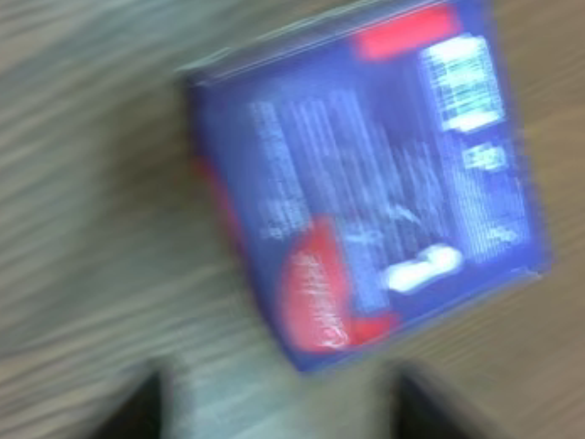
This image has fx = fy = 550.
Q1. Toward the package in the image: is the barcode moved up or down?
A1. down

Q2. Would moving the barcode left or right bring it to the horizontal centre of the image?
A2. left

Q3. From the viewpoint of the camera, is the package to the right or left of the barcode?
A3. left

